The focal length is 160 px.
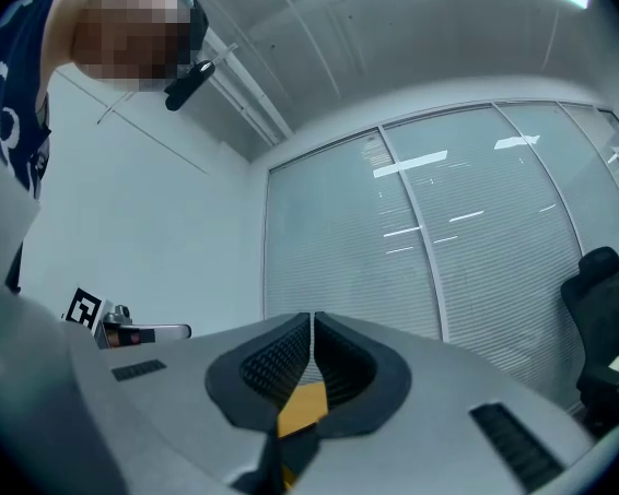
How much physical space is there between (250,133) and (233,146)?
1.587 feet

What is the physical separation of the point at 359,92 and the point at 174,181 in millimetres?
1876

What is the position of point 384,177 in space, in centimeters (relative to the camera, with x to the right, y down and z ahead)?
(49.0, -45.1, 96.5)

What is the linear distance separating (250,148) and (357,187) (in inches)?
58.39

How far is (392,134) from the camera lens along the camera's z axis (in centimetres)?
99.6

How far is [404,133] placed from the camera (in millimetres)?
952

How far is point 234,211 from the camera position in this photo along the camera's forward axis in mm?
1404

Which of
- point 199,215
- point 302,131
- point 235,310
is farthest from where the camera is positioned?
point 302,131

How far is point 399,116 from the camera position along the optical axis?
96.1 cm

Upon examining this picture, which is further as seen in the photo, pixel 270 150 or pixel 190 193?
pixel 270 150

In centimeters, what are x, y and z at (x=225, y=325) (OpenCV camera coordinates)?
(-62.8, 59.4, 112.8)

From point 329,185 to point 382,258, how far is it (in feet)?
2.091

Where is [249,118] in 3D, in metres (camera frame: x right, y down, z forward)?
(-0.565, -1.196, 1.236)

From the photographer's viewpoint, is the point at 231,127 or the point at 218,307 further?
the point at 231,127

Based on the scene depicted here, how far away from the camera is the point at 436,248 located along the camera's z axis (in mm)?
747

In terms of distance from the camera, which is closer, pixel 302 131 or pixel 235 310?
pixel 235 310

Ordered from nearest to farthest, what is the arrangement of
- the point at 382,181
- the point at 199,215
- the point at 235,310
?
the point at 382,181
the point at 199,215
the point at 235,310

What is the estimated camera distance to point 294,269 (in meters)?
1.120

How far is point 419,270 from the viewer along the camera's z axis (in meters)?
0.772

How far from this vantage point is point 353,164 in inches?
42.94

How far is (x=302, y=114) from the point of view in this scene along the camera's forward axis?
1519 mm

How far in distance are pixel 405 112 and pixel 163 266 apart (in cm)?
206.1

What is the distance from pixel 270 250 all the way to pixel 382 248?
2.611ft
